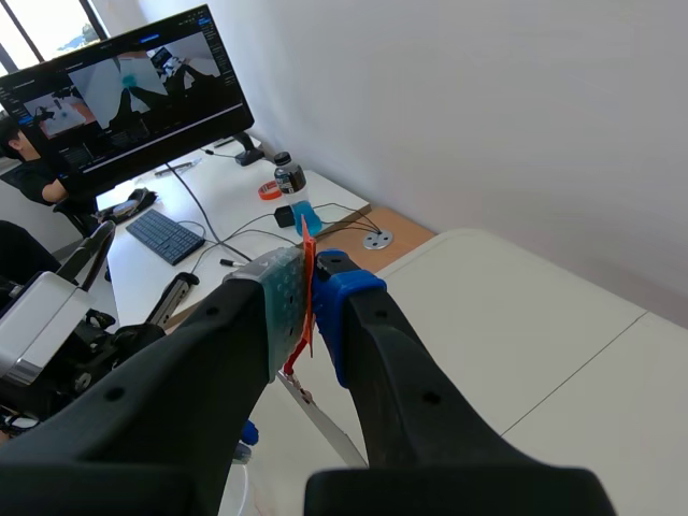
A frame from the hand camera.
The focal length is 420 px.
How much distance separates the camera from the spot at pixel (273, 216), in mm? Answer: It's about 1222 mm away.
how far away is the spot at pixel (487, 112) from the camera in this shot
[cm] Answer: Roughly 66.4 cm.
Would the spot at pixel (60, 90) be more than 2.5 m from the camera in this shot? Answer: nope
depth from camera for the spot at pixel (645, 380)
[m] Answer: Close to 0.381 m.
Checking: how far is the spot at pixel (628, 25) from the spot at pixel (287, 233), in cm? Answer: Approximately 85.0 cm.
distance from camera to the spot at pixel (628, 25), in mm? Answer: Looks like 439 mm.
